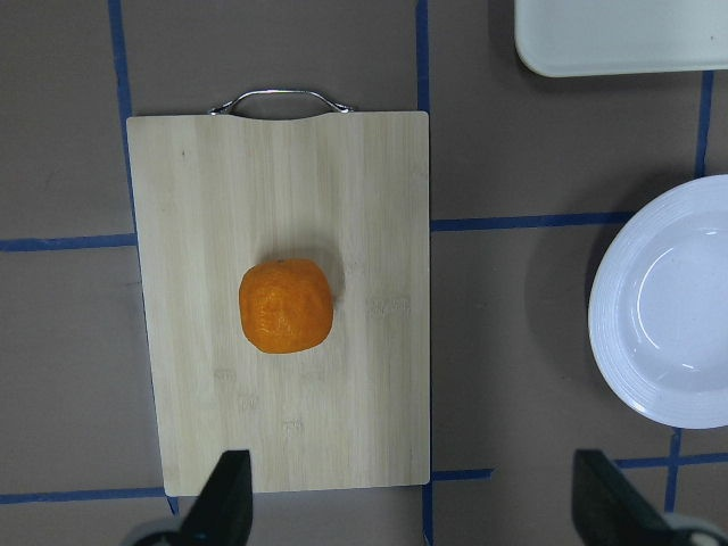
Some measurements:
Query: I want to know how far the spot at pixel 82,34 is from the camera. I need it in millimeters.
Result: Along the camera's viewing axis, the spot at pixel 82,34 is 414 mm out.
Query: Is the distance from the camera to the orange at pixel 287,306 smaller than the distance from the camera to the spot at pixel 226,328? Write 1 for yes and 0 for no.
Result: 1
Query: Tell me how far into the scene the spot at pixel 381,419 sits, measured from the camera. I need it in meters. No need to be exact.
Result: The distance from the camera to the spot at pixel 381,419 is 0.47 m.
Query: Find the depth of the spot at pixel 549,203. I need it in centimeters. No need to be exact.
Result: The distance from the camera to the spot at pixel 549,203 is 46 cm.
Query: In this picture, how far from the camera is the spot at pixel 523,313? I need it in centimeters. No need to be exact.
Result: The spot at pixel 523,313 is at a depth of 47 cm.
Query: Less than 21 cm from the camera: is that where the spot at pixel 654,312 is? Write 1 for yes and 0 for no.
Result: 0
